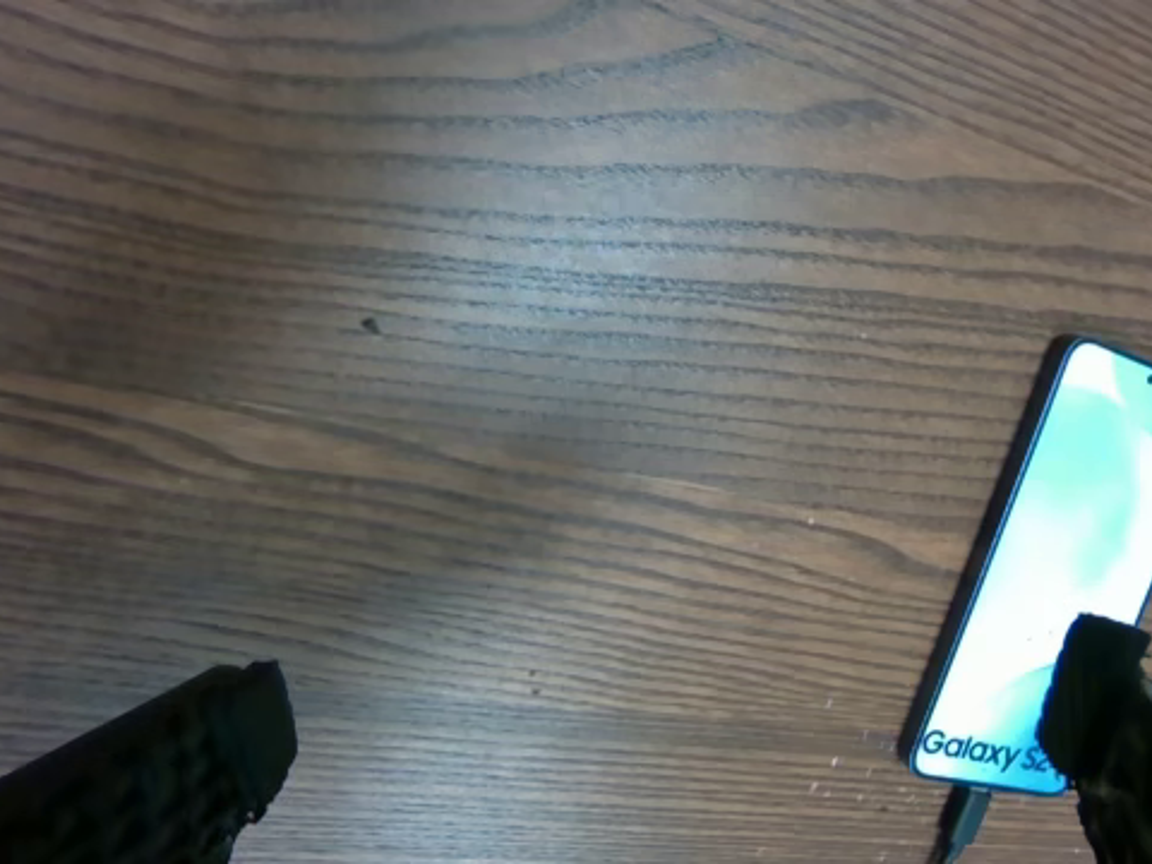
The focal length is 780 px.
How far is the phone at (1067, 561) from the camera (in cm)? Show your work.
True size ≈ 15.5 cm
Endpoints: (982, 785), (1143, 361)
Size in pixels = √((1143 − 982)² + (785 − 361)²) = 454 px
Distance = focal length × true size ÷ size in pixels = 780 × 15.5 ÷ 454 = 26.6 cm
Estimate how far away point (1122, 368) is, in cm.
25.2
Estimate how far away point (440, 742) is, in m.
0.219
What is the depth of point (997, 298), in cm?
24.3
